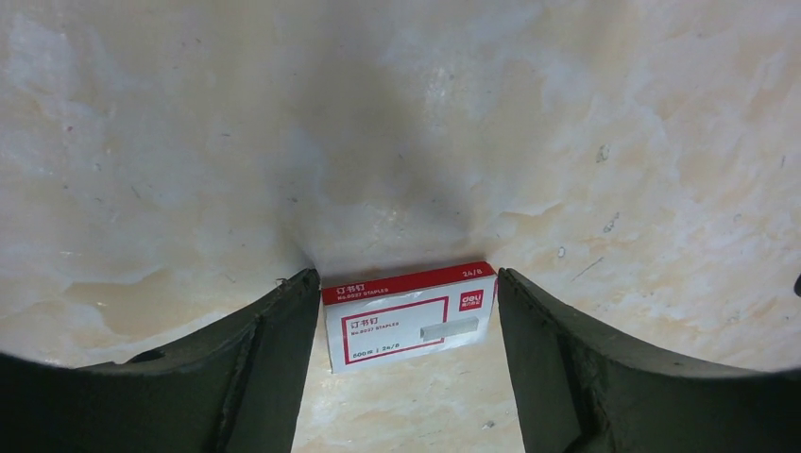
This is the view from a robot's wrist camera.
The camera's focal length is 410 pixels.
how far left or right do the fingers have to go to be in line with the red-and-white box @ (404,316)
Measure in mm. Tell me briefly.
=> About 1 millimeter left, I think.
